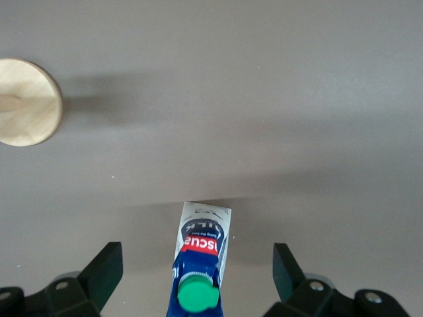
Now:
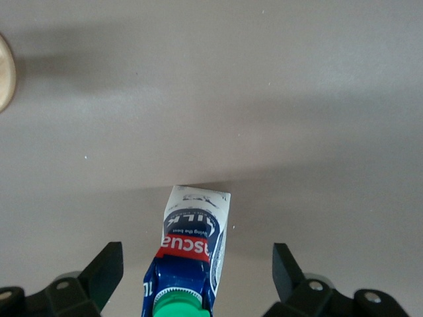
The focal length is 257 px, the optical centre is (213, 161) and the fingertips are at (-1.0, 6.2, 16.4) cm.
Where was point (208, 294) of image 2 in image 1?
[217, 279]
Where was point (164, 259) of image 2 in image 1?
[187, 253]
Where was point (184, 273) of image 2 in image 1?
[201, 262]
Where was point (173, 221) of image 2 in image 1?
[190, 227]
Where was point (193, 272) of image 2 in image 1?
[207, 262]
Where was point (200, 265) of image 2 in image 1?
[212, 257]
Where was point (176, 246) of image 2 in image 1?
[195, 244]
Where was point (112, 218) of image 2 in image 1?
[132, 228]
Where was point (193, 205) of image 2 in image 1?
[204, 216]
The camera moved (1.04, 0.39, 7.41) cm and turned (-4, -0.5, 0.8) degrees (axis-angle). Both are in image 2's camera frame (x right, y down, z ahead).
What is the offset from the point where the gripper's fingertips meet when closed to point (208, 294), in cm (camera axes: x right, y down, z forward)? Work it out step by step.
Match in image 1: (217, 279)
Lens distortion: small
Without the rotation = (217, 279) rotated by (4, 0.5, -0.8) degrees = (221, 258)
Parallax in y = 258 − 294 = -36 px
Pixels from centre = 258 − 161 = 97 px
Depth = (focal length × move down − pixels from centre × move ahead) / parallax = (257 × 0.39 − 97 × 7.41) / (-36) = (100.23 − 718.77) / (-36) = -618.54 / (-36) = 17.2 cm
Right of the camera = (x − centre x) × depth / focal length = (208 − 213) × 17.2 / 257 = -0.3 cm
Down from the camera = (y − centre y) × depth / focal length = (294 − 161) × 17.2 / 257 = 8.9 cm
From the fingertips = (right, down, depth) − fingertips = (-0.3, 8.9, 17.2) − (-1.0, 6.2, 16.4) = (0.7, 2.7, 0.8) cm
Between the fingers? no
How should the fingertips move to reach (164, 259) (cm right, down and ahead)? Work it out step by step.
Match in image 1: (187, 253)
Lens distortion: small
Without the rotation = (187, 253) rotated by (4, 0.5, -0.8) degrees = (191, 233)
Parallax in x = 191 − 164 = 27 px
Pixels from centre = 191 − 213 = -22 px
Depth = (focal length × move right − pixels from centre × move ahead) / parallax = (257 × 1.04 − (-22) × 7.41) / 27 = (267.28 − (-163.02)) / 27 = 430.3 / 27 = 15.9 cm
Right of the camera = (x − centre x) × depth / focal length = (164 − 213) × 15.9 / 257 = -3.0 cm
Down from the camera = (y − centre y) × depth / focal length = (259 − 161) × 15.9 / 257 = 6.1 cm
From the fingertips = (right, down, depth) − fingertips = (-3.0, 6.1, 15.9) − (-1.0, 6.2, 16.4) = (-2.0, -0.1, -0.5) cm
Between the fingers? yes
